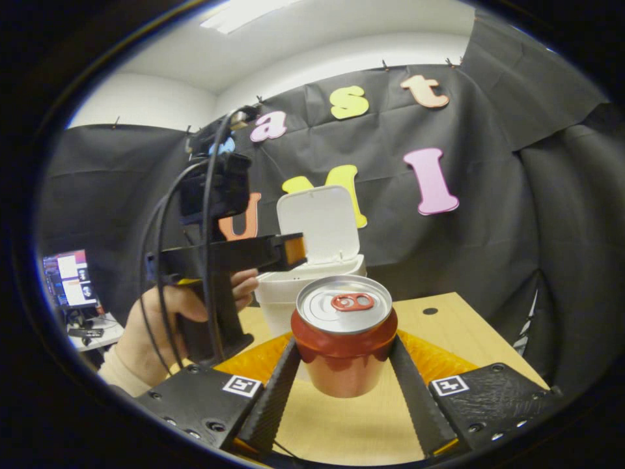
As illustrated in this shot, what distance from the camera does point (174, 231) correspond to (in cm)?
106.8

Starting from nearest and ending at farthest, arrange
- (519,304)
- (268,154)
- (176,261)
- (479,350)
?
(176,261) < (479,350) < (519,304) < (268,154)

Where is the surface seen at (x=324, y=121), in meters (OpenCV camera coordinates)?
(0.034, -0.635, 0.889)

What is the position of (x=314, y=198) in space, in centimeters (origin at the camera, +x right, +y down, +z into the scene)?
(0.4, -9.8, 49.4)

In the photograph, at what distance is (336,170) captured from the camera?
852 mm

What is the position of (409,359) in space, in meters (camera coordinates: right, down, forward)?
(0.046, 0.073, 0.079)

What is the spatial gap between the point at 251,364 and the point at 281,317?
0.271 meters

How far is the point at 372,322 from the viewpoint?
0.093 m

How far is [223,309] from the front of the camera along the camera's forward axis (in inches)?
5.90

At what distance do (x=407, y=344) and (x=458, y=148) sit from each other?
85.5cm

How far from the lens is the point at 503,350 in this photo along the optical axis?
23.3 centimetres

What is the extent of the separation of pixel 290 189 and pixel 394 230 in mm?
505

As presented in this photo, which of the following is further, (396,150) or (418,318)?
(396,150)

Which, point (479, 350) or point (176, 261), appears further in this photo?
point (479, 350)

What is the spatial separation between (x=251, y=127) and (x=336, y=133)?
1.860ft

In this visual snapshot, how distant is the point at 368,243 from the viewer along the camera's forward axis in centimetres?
79.7

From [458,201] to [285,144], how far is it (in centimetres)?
85.7

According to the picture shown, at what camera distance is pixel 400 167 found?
2.409 ft

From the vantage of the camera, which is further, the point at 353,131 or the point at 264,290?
the point at 353,131

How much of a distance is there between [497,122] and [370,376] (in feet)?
3.533

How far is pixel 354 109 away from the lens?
823 millimetres

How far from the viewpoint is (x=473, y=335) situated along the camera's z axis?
1.139 feet

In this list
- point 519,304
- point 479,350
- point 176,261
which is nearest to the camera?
point 176,261
